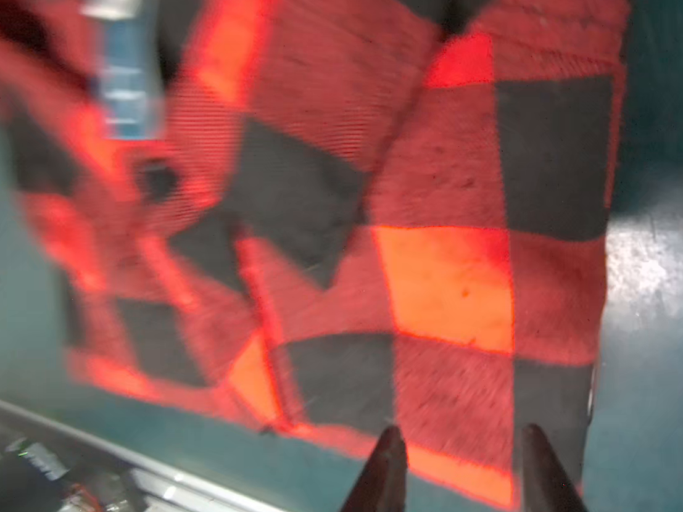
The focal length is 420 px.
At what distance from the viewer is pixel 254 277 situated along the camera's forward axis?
6.17 inches

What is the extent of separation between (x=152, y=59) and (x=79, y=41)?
0.109ft

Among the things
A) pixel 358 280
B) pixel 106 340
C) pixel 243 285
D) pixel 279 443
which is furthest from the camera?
pixel 279 443

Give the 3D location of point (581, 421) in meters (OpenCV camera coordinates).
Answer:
(0.074, 0.048, 0.119)

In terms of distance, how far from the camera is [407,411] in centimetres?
14.9

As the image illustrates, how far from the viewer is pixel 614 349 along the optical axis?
0.13m

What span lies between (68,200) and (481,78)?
0.547 ft

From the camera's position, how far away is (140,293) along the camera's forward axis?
0.632 feet

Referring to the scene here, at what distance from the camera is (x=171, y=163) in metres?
0.14

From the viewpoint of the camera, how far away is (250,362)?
17.8cm

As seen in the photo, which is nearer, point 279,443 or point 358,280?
point 358,280

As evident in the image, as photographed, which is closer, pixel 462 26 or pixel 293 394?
pixel 462 26

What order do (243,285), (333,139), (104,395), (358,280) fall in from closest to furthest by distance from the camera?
1. (333,139)
2. (358,280)
3. (243,285)
4. (104,395)

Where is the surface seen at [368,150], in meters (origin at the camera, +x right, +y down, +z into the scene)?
(0.007, -0.025, 0.106)

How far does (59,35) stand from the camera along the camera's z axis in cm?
14.8

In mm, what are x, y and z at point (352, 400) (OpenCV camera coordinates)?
(6, 49, 161)

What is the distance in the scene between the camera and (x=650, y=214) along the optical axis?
102mm

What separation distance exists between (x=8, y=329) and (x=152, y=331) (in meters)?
0.26

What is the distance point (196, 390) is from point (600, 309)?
17.1 centimetres

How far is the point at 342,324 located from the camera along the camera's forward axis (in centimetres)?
15.1

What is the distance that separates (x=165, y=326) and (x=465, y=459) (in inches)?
5.04

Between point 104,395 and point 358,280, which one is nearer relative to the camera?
point 358,280

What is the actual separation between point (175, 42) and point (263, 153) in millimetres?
35
